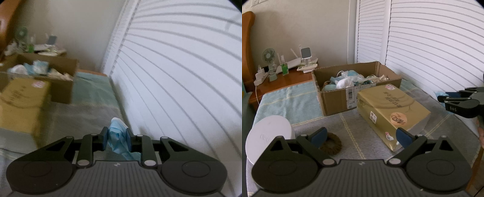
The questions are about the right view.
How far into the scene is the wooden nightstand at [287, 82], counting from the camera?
0.522 meters
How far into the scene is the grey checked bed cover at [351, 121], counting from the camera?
0.250 meters
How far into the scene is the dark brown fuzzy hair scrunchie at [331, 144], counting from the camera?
0.189 meters
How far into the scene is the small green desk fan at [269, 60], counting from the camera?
0.482 meters
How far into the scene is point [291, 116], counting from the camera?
0.250 meters
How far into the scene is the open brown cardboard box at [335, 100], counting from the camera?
0.241 meters
